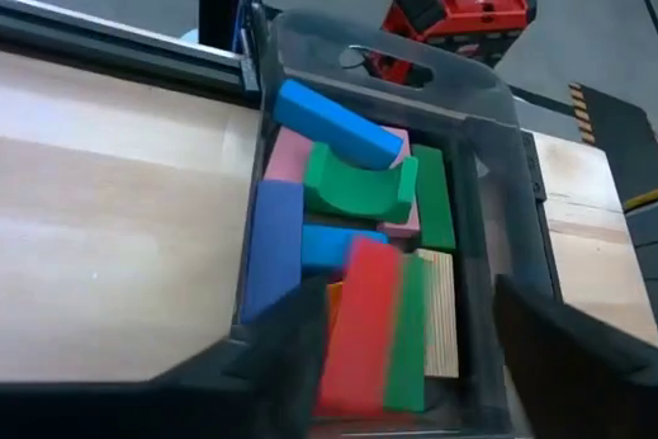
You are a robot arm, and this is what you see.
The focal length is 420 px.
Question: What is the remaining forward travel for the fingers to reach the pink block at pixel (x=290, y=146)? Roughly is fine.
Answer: To be level with the pink block at pixel (x=290, y=146), the gripper must still advance 14 centimeters.

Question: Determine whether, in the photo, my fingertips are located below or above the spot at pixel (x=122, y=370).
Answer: In the photo, the fingertips are above the spot at pixel (x=122, y=370).

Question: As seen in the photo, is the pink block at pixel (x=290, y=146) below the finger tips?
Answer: Nope.

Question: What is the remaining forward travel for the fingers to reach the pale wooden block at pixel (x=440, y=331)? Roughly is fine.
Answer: To be level with the pale wooden block at pixel (x=440, y=331), the gripper must still advance 10 centimeters.

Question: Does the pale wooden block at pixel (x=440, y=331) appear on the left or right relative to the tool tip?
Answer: To line up with the pale wooden block at pixel (x=440, y=331), the gripper must shift right.

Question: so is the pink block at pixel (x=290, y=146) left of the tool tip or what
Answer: Yep.

